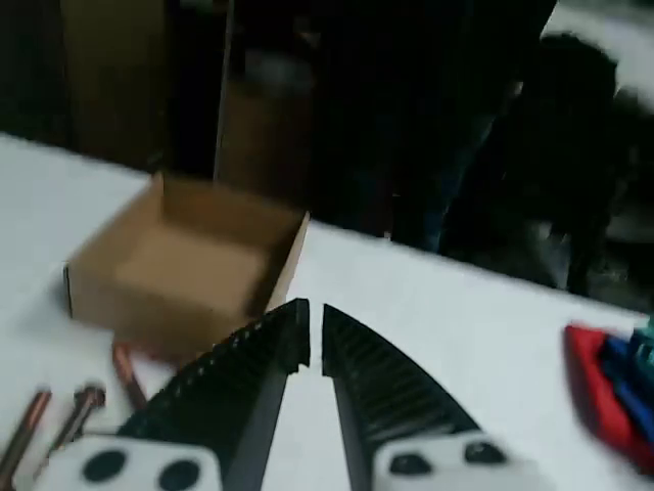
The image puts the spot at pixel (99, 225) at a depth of 45 cm.
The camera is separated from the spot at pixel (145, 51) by 137 cm.
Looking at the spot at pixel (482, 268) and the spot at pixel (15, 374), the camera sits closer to the spot at pixel (15, 374).
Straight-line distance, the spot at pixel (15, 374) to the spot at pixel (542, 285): 198 cm.
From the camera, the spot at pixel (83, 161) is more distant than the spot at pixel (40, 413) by 25 cm.
